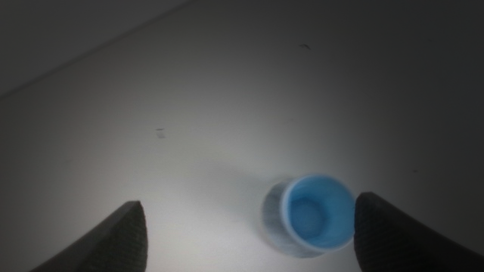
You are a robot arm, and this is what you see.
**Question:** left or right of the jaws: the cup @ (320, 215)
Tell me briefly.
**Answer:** right

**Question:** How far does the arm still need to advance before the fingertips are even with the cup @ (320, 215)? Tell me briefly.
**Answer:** Still 8.7 in.

